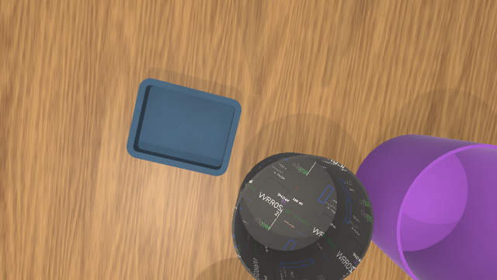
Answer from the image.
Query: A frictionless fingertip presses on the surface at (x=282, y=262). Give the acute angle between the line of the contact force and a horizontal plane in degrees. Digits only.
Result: 7
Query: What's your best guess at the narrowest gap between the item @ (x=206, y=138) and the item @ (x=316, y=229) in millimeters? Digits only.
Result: 17
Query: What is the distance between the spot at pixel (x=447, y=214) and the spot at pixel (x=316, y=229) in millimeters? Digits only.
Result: 122
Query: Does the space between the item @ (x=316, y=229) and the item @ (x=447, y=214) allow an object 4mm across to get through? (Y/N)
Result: Y
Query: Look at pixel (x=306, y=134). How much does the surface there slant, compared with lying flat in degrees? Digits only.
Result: 0
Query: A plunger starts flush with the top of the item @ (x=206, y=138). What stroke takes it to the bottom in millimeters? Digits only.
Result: 14
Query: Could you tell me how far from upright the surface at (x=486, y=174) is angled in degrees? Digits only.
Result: 1
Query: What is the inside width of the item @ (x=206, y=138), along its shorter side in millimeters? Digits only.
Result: 53
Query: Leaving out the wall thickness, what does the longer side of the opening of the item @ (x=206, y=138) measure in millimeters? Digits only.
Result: 71
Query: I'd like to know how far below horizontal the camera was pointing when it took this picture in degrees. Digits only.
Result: 82
